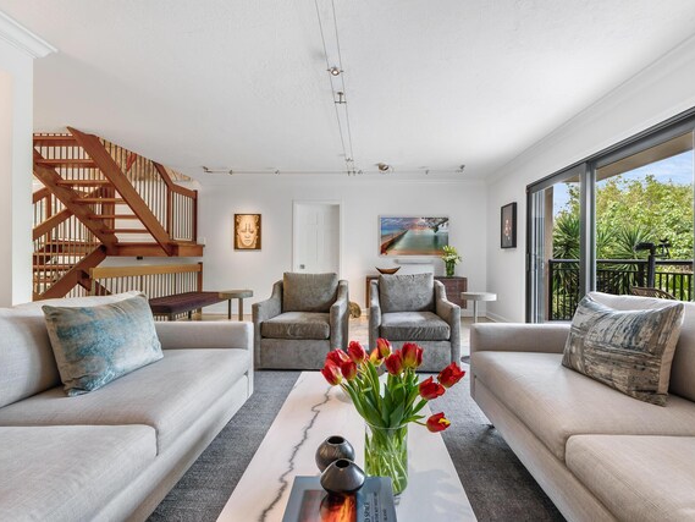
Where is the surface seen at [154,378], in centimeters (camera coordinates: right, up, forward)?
(-90, -55, 171)

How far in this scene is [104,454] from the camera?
111 cm

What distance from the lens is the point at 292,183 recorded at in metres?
6.39

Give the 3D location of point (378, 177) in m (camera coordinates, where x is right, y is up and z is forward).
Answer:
(0.53, 1.42, 6.13)

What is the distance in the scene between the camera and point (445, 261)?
6.12 metres

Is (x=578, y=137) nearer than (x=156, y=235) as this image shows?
Yes

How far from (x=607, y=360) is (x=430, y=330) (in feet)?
5.36

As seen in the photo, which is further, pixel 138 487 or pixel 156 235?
pixel 156 235

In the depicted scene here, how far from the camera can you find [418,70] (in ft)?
8.68

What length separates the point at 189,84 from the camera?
2.96m

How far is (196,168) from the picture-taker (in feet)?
18.5

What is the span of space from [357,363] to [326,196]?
549 centimetres

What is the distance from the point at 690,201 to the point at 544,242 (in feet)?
6.98

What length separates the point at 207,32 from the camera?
2.28 meters

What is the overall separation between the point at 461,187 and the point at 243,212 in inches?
153

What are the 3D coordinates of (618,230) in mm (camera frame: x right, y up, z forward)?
(2529, 284, 3275)

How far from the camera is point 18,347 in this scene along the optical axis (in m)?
1.53

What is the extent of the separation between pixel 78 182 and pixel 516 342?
5.20m

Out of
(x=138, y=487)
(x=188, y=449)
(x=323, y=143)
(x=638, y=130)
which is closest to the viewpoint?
(x=138, y=487)

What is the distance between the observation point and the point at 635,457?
102 cm

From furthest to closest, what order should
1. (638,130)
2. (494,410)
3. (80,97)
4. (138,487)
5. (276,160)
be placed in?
(276,160), (80,97), (638,130), (494,410), (138,487)

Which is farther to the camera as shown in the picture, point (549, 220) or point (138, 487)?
point (549, 220)

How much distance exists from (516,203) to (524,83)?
254 centimetres
